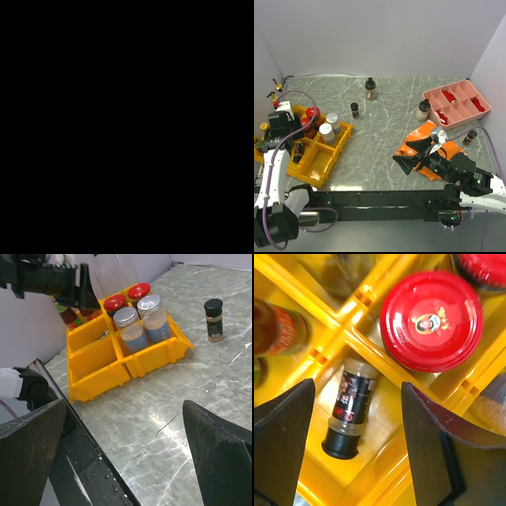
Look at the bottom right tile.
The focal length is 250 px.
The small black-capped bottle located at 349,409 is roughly 3.7 centimeters across.
